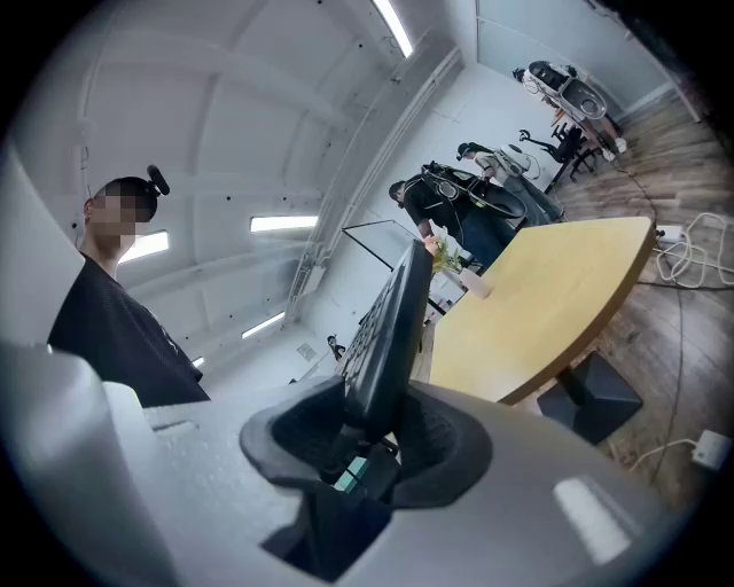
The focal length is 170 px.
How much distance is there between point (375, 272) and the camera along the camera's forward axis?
12.624 ft

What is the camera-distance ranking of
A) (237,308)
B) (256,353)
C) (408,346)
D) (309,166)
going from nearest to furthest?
1. (408,346)
2. (309,166)
3. (237,308)
4. (256,353)

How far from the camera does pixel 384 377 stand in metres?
0.081

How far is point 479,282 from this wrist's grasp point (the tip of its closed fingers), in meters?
0.596

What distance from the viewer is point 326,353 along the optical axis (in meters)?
5.119

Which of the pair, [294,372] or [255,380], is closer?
[255,380]

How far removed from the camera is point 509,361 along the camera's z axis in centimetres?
26.6

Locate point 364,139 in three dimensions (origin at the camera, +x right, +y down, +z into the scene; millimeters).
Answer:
(-61, -3050, 2763)

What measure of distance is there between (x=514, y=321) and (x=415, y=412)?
15.92 inches

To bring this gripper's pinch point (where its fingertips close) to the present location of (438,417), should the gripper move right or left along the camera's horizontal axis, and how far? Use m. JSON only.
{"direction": "right", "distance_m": 0.037}

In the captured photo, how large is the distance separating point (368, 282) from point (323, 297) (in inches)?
58.91

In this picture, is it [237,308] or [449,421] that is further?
[237,308]

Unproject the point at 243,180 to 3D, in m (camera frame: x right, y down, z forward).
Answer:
(-1.898, -1.735, 2.051)

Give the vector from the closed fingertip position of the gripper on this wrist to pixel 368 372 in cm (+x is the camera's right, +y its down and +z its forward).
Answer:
(0.8, -1.2, -2.0)

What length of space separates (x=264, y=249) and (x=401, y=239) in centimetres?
270.1

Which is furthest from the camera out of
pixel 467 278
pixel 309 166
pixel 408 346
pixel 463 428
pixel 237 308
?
pixel 237 308

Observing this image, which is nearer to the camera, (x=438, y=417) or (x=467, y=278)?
(x=438, y=417)

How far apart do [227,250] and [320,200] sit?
7.160 feet

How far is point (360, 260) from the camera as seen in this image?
393.3cm

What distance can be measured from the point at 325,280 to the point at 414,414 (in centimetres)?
465.9

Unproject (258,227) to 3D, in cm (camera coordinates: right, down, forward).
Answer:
(-144.6, -87.6, 201.0)

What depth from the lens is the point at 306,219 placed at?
8.911 feet

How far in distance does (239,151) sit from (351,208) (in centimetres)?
223.4

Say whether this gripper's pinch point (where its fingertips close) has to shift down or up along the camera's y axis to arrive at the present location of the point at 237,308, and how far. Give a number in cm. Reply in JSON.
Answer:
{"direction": "down", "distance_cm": 28.9}

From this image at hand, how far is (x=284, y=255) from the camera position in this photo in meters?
3.508

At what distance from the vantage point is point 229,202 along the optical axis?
2071mm

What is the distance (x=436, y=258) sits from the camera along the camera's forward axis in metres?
0.577
